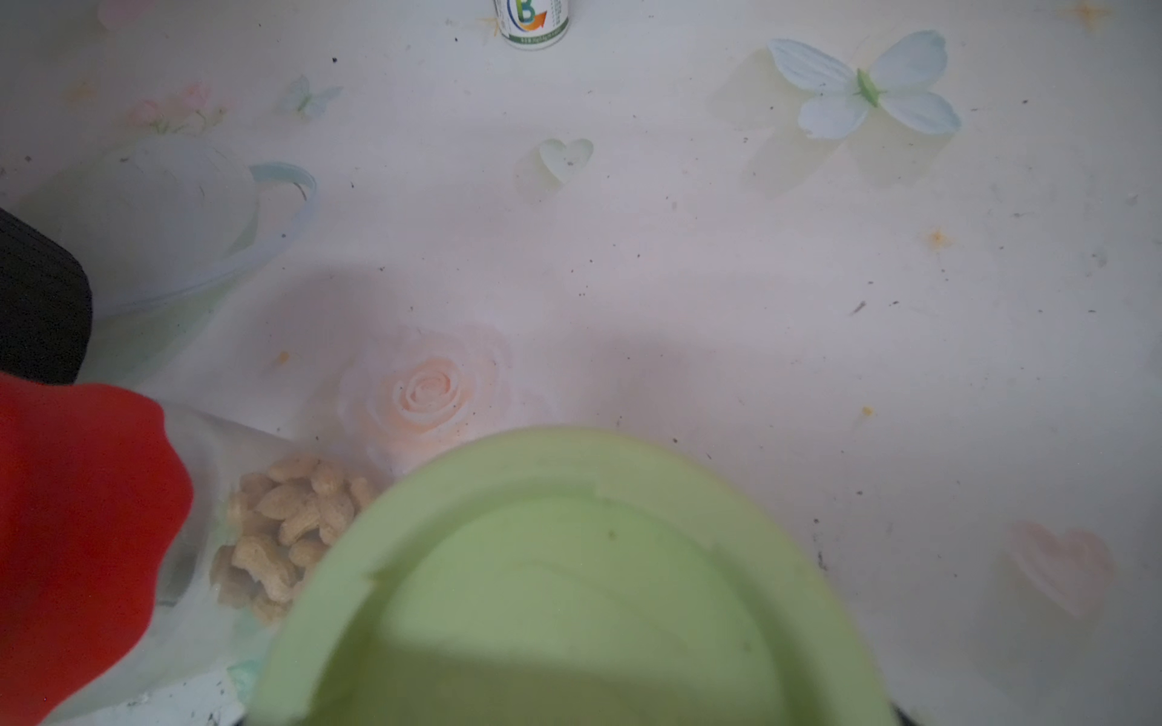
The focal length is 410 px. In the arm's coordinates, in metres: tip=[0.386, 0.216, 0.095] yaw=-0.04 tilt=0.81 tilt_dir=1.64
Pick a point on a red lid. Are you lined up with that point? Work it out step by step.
Red lid: at (94, 480)
Going straight down, the gripper lands at: (594, 576)
Offset right in the picture ≈ -0.094 m
Offset up in the picture ≈ 0.025 m
Picture right, in the arm's axes = (cos(yaw), sin(yaw)) = (cos(-0.04), sin(-0.04)) = (0.999, -0.040)
Picture up, in the arm's axes = (-sin(yaw), cos(yaw)) = (0.040, 0.999)
Move = offset right * picture right + offset up * picture up = -0.094 * (0.999, -0.040) + 0.025 * (0.040, 0.999) = (-0.093, 0.029) m
Goal = tip + move = (0.386, 0.216) + (-0.093, 0.029) = (0.293, 0.245) m
Length of the move = sqrt((-0.093)^2 + 0.029^2) = 0.097 m
Lined up (within 0.02 m)? 0.097 >= 0.02, so no
